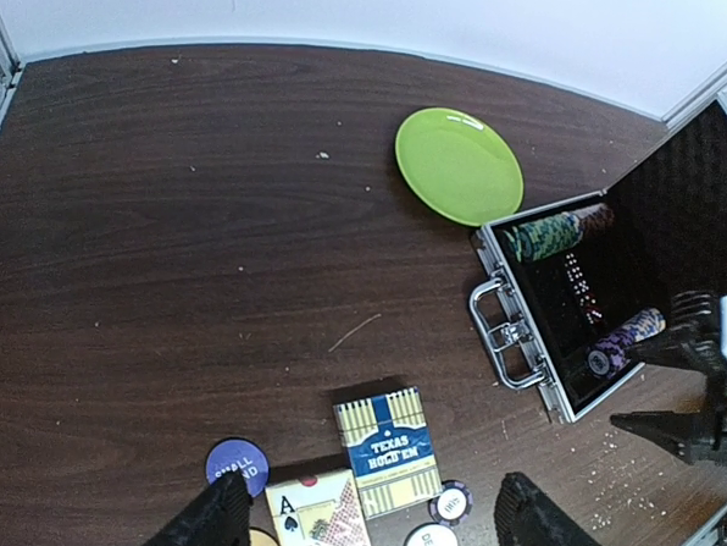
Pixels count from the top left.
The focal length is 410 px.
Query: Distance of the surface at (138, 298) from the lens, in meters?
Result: 0.299 m
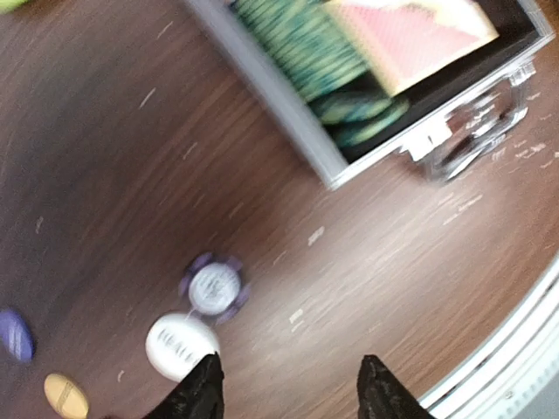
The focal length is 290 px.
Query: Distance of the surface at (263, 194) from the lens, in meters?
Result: 0.165 m
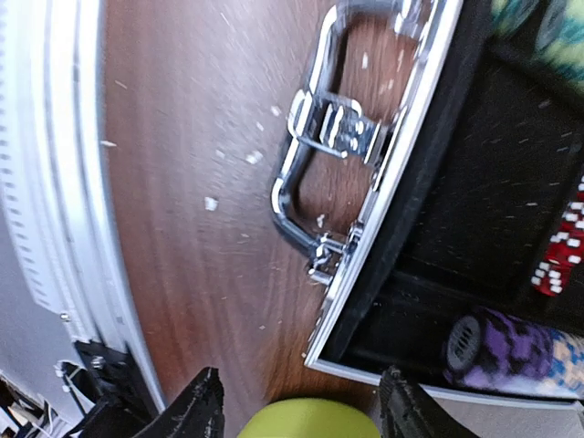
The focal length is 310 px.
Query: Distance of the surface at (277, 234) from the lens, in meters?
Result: 0.148 m
